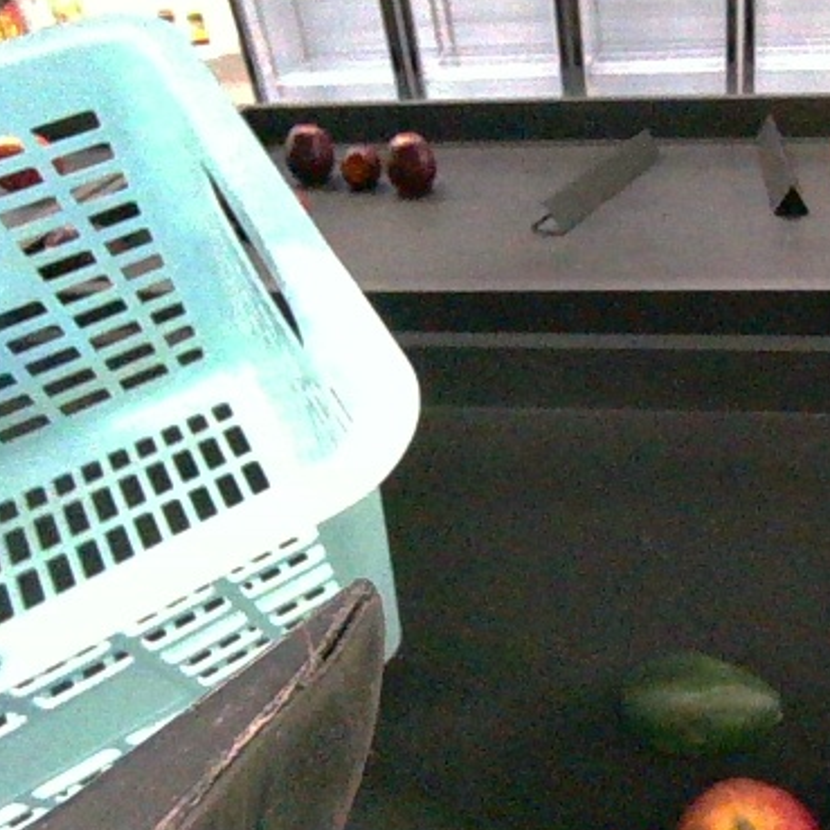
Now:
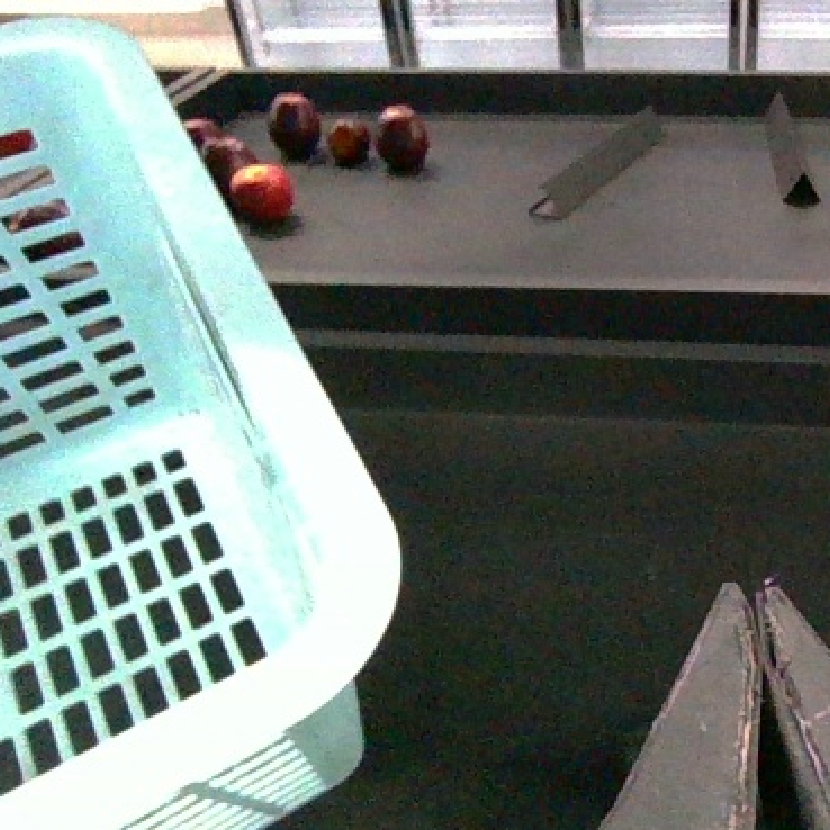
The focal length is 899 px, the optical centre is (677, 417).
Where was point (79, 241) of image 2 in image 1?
[136, 210]
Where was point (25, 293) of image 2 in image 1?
[92, 258]
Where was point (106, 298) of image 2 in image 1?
[160, 262]
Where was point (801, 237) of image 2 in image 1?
[792, 244]
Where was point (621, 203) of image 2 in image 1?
[620, 218]
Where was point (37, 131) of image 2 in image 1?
[98, 111]
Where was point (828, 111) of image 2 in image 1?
[818, 131]
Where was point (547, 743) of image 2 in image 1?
[551, 689]
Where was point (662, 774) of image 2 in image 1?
on the gripper
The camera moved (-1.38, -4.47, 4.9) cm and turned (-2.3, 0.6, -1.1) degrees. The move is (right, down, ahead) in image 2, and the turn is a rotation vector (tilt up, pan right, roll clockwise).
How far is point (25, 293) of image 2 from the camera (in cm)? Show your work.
Same point in image 1: (92, 258)
Lens distortion: too large to triangulate
Depth ~ 37.9 cm
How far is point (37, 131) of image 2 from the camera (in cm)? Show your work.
Same point in image 1: (98, 111)
Lens distortion: too large to triangulate
Depth ~ 32.9 cm
